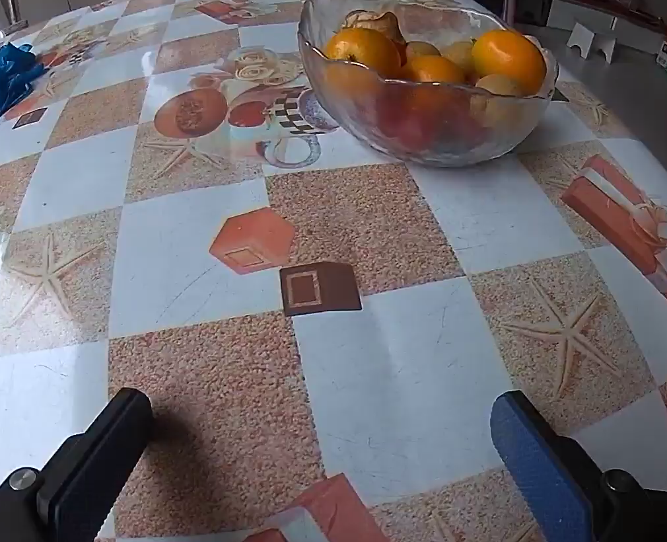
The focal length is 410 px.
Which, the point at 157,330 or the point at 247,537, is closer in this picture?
the point at 247,537

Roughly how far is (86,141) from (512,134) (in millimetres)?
217

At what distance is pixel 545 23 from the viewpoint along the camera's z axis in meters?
1.71

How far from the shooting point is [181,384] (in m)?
0.12

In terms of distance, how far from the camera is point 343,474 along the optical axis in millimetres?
102

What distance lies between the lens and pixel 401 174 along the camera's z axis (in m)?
0.17

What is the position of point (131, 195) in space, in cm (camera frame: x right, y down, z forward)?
(-9.0, -3.4, 16.4)

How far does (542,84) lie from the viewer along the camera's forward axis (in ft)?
0.51

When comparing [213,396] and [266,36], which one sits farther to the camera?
[266,36]

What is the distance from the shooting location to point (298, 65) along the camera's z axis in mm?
236

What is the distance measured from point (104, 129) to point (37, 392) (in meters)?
0.15

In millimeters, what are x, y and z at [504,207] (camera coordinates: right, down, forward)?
(74, -28, 165)

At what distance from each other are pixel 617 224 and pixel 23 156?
326mm

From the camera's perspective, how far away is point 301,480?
101 mm

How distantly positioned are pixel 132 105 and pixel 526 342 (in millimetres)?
241

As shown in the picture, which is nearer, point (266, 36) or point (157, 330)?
point (157, 330)

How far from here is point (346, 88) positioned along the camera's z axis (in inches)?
5.74

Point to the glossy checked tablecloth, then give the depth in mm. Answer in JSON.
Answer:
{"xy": [198, 247], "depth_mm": 147}
